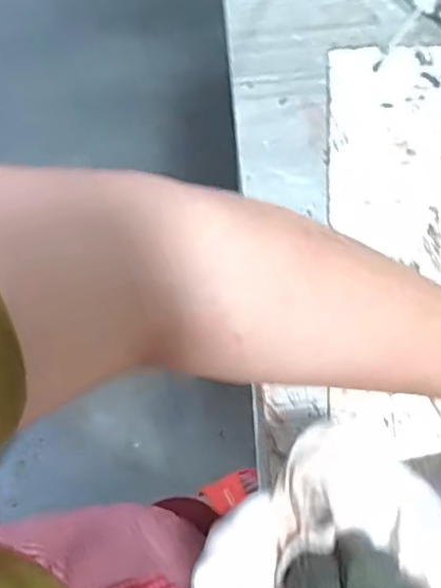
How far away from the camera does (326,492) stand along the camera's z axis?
0.960 ft

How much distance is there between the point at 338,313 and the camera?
0.748 feet

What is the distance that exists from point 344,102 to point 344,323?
27.7cm

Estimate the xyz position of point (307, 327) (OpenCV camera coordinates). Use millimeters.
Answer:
(32, 13, 225)

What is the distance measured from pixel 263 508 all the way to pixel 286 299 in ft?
0.410

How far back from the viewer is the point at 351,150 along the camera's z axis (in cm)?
44.5

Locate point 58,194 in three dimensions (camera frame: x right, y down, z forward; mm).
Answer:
(-48, -29, 202)

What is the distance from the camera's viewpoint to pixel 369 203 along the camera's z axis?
0.428 metres

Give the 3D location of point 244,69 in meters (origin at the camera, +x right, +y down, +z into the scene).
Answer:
(0.021, -0.162, 0.483)

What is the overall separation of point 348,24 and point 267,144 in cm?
12.0

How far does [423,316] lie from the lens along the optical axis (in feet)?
0.810

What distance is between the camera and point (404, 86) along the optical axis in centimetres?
45.6

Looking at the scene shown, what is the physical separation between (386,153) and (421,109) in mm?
44

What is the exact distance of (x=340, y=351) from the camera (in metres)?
0.234

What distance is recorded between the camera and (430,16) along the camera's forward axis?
472mm

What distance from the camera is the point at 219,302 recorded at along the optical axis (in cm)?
21.5
